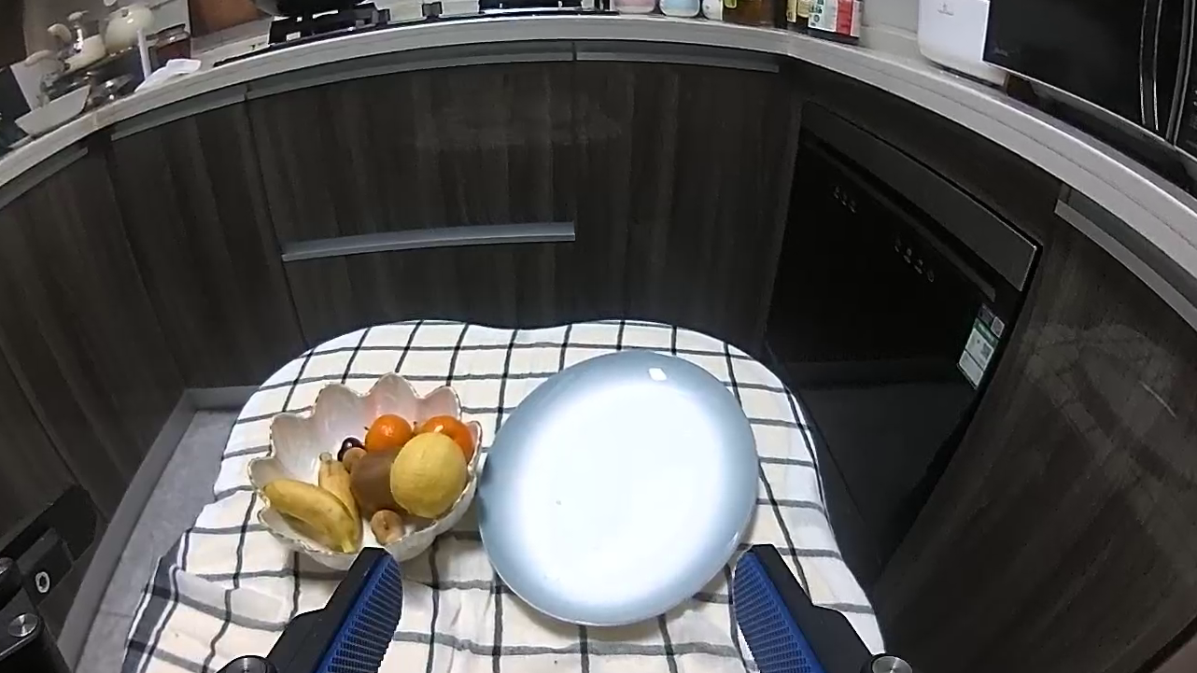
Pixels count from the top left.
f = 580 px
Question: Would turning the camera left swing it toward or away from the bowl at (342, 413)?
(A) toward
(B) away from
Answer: (A)

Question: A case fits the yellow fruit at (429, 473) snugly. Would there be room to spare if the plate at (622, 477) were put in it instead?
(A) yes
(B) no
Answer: (B)

